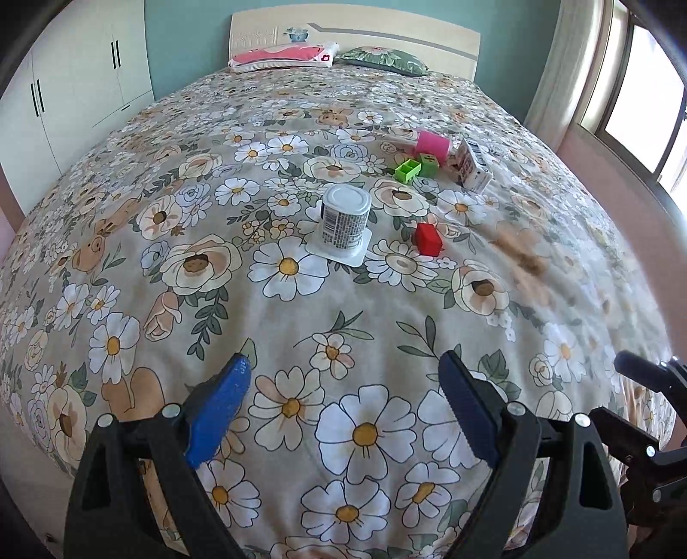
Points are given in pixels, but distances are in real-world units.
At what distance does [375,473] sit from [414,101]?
3.269 ft

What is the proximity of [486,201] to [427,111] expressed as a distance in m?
0.496

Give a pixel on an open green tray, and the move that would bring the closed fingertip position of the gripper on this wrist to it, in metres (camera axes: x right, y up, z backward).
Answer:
(407,168), offset (0.095, 0.218, -0.245)

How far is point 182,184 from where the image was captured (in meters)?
0.331

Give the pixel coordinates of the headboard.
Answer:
(429, 32)

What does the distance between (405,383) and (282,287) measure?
0.138 m

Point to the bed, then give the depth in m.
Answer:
(128,266), 0.236 m

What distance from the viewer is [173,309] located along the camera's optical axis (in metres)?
0.214

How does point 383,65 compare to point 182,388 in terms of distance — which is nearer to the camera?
point 182,388

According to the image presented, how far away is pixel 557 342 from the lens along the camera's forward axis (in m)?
0.215

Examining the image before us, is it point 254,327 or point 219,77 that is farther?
point 219,77

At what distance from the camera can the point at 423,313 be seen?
23.4cm

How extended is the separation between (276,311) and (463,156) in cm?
41.9

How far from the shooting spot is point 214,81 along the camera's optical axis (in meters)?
0.961

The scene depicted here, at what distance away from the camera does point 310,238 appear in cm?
28.2

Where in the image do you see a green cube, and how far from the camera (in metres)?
[429, 162], 0.374 metres

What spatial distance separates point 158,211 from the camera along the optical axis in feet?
0.960

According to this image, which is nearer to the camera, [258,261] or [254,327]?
[254,327]

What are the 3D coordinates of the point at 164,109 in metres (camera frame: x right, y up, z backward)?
(-0.745, 0.722, -0.695)

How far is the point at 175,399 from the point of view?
16.8 cm

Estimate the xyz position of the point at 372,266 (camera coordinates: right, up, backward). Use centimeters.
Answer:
(2.6, 2.0, -26.9)
